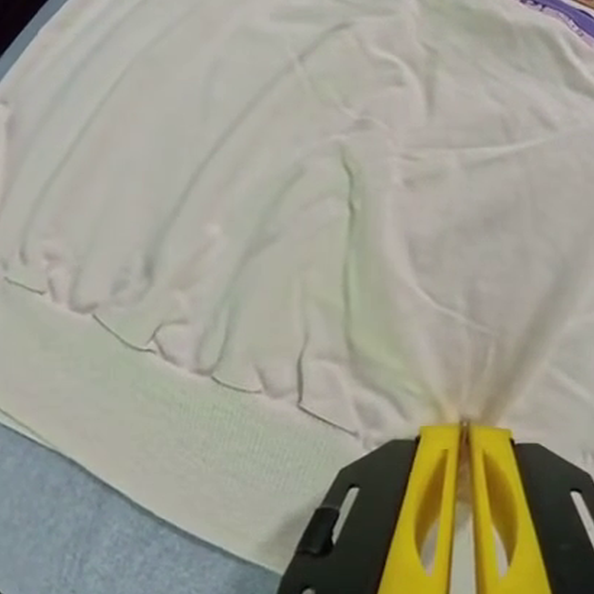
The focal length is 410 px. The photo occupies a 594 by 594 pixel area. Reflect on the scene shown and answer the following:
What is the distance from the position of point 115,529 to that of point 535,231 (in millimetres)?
240

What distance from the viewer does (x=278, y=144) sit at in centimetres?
19.6

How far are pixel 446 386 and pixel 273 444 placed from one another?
0.242ft

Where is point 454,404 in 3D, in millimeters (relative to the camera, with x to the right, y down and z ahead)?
(61, 42, 150)

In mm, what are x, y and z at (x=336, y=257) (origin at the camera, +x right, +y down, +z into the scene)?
(16, -16, 173)

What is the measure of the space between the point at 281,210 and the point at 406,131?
0.070m

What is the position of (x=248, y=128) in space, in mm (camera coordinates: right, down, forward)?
(-28, -83, 206)

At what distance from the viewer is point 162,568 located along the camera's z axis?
6.43 inches

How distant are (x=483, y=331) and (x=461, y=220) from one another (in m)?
0.051

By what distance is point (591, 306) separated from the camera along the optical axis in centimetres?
15.4

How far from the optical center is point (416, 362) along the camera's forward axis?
0.157m

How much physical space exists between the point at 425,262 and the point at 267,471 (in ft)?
0.352

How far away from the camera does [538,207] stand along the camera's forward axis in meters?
0.172

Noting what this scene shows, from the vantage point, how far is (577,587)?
0.047 meters

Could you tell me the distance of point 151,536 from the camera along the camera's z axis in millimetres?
168

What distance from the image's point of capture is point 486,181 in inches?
7.05

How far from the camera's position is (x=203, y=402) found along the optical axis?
0.168m

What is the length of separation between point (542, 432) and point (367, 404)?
3.02 inches
